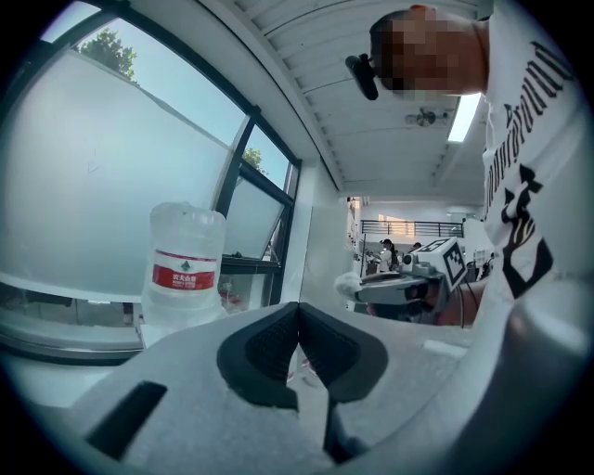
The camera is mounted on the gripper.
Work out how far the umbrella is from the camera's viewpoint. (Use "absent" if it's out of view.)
absent
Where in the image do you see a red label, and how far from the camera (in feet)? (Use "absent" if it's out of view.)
(183, 270), 1.1ft
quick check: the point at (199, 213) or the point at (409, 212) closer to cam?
the point at (199, 213)
